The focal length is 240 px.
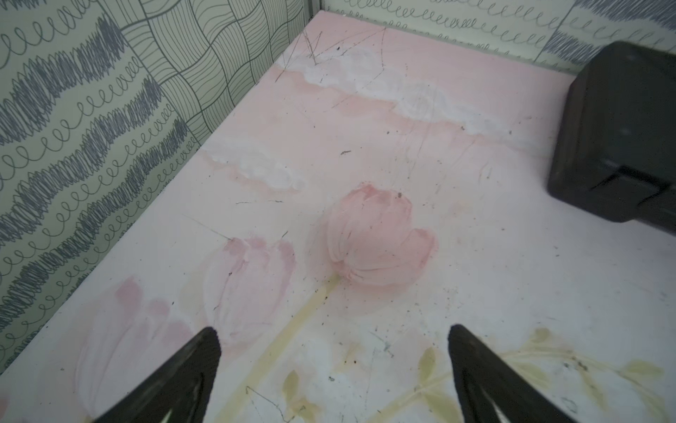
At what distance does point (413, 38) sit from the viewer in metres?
0.39

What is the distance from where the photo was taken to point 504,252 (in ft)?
0.77

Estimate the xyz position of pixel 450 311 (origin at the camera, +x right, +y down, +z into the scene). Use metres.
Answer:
(0.105, 0.088, 0.213)

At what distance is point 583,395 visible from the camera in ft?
0.60

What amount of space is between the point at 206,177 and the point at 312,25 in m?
0.31

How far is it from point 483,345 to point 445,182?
0.22 metres

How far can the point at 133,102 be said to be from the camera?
0.839ft

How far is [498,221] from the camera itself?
0.810 feet

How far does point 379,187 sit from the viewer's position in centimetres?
27.1

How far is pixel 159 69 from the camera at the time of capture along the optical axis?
266mm

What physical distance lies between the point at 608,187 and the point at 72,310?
50.7cm

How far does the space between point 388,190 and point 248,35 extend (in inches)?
12.28

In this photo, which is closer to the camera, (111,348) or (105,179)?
(111,348)

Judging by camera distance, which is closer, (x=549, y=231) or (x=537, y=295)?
(x=537, y=295)

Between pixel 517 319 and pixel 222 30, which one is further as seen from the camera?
pixel 222 30

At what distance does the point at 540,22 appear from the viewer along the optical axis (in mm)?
342

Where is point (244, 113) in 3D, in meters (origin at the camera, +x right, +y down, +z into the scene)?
(-0.123, -0.120, 0.328)
